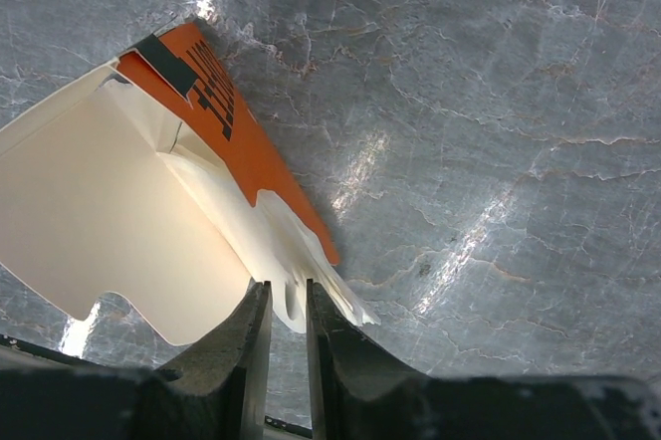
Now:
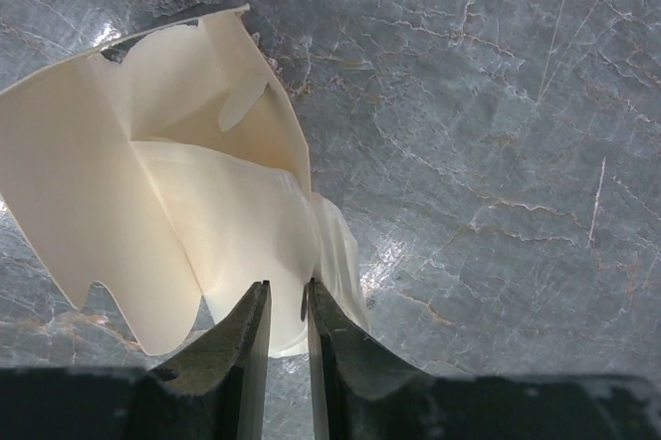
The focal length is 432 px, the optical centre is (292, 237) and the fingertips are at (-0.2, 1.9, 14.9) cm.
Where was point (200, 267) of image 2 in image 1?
[237, 255]
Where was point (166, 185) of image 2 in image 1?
[193, 188]
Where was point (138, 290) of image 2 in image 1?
[161, 289]
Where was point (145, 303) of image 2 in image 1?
[169, 303]
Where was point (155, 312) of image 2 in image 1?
[181, 306]
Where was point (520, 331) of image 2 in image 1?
[618, 281]
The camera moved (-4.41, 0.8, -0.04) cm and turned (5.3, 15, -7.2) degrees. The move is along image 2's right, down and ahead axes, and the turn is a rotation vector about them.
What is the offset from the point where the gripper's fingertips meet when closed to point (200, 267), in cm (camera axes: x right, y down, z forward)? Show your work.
In image 1: (237, 255)
Lens distortion: small
Corrected for the turn = (237, 255) rotated by (-5.3, -15, 7.2) degrees = (110, 283)
Parallax in x = 110 - 200 = -90 px
Pixels from centre = 110 - 292 = -182 px
Depth = (focal length * move right - pixels from centre * move ahead) / parallax = (432 * (-4.41) - (-182) * (-0.04)) / (-90) = (-1905.12 - 7.28) / (-90) = -1912.4 / (-90) = 21.2 cm
Right of the camera = (x - centre x) * depth / focal length = (200 - 292) * 21.2 / 432 = -4.5 cm
Down from the camera = (y - centre y) * depth / focal length = (267 - 237) * 21.2 / 432 = 1.5 cm
Offset = (right, down, depth) - fingertips = (-4.5, 1.5, 21.2) - (-0.2, 1.9, 14.9) = (-4.3, -0.4, 6.3) cm
Would closing now pinch that exact spot? no
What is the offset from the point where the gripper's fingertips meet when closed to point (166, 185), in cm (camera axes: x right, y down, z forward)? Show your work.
In image 1: (193, 188)
Lens distortion: small
Corrected for the turn = (193, 188) rotated by (-5.3, -15, 7.2) degrees = (70, 205)
Parallax in x = 70 - 166 = -96 px
Pixels from centre = 70 - 292 = -222 px
Depth = (focal length * move right - pixels from centre * move ahead) / parallax = (432 * (-4.41) - (-222) * (-0.04)) / (-96) = (-1905.12 - 8.88) / (-96) = -1914 / (-96) = 19.9 cm
Right of the camera = (x - centre x) * depth / focal length = (166 - 292) * 19.9 / 432 = -5.8 cm
Down from the camera = (y - centre y) * depth / focal length = (185 - 237) * 19.9 / 432 = -2.4 cm
Offset = (right, down, depth) - fingertips = (-5.8, -2.4, 19.9) - (-0.2, 1.9, 14.9) = (-5.6, -4.3, 5.0) cm
Would closing now pinch that exact spot? no
